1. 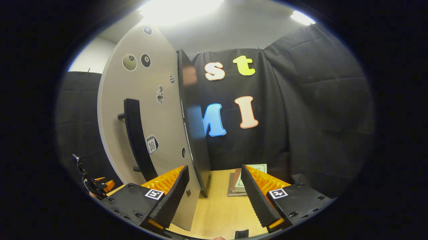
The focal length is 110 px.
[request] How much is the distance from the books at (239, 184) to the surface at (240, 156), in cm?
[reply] 41 cm
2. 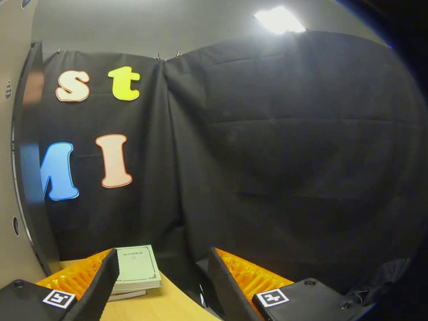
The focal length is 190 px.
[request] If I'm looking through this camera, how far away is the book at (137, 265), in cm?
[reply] 46 cm
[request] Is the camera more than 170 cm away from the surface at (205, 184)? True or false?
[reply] false
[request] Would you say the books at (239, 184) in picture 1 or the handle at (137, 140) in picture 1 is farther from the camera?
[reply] the books
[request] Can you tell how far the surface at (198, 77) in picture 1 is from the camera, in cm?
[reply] 94 cm
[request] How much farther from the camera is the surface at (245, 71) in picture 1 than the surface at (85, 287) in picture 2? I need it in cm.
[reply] 81 cm
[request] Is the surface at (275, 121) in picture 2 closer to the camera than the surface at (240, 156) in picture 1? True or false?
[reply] true
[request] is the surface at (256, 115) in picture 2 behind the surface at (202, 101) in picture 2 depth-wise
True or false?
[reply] false
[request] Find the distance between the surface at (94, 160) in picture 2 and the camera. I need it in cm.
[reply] 73 cm
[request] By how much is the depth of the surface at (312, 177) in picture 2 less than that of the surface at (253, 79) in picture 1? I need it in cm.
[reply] 20 cm
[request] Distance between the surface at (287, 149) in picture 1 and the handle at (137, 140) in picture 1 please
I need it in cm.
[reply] 95 cm
